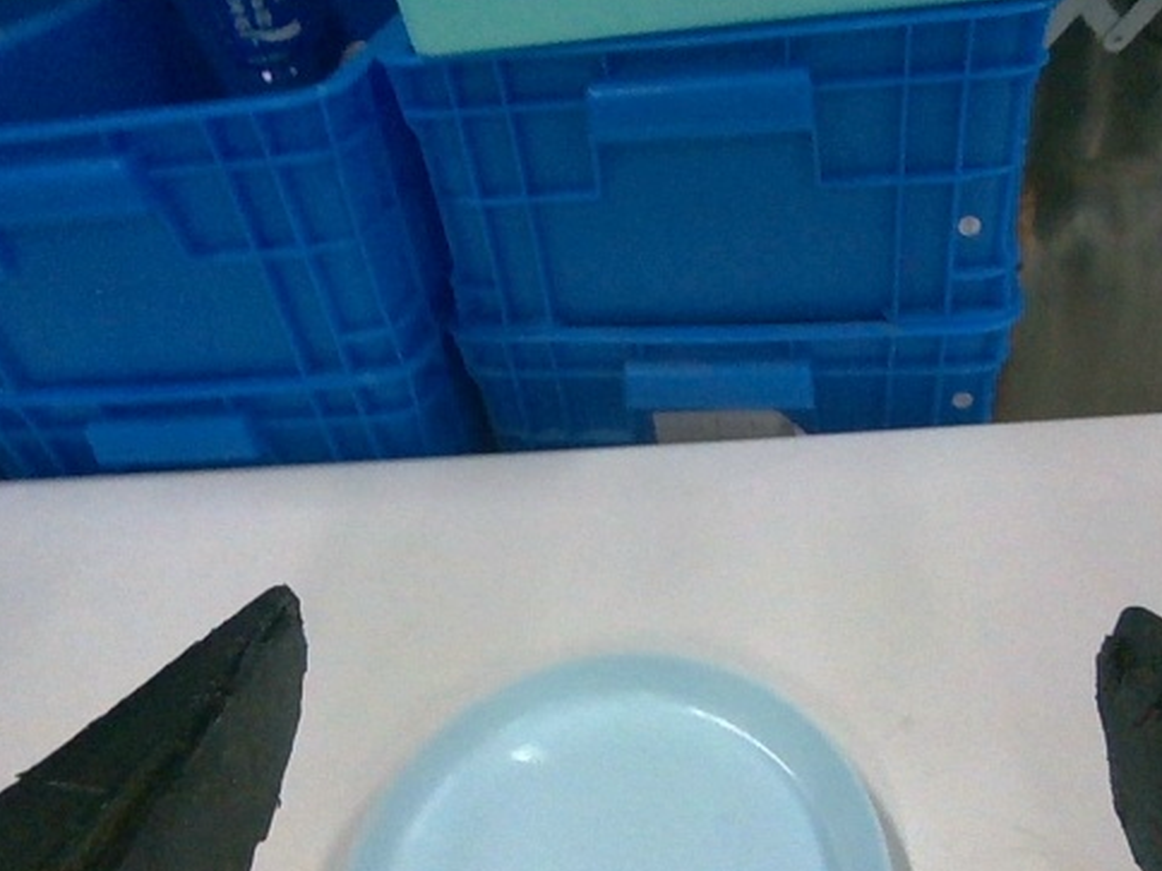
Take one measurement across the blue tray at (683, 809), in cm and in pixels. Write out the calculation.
True size ≈ 18.4 cm
Endpoints: (370, 809), (877, 809)
Size in the image = 877 - 370 = 507 px
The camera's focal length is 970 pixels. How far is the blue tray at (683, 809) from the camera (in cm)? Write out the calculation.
Depth = focal length · true size / size in the image = 970 · 18.4 / 507 = 35.2 cm
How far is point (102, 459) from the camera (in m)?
0.57
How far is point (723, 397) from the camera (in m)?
0.54
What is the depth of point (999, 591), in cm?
41.5
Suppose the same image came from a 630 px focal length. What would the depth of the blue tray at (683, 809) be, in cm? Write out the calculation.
Depth = focal length · true size / size in the image = 630 · 18.4 / 507 = 22.9 cm
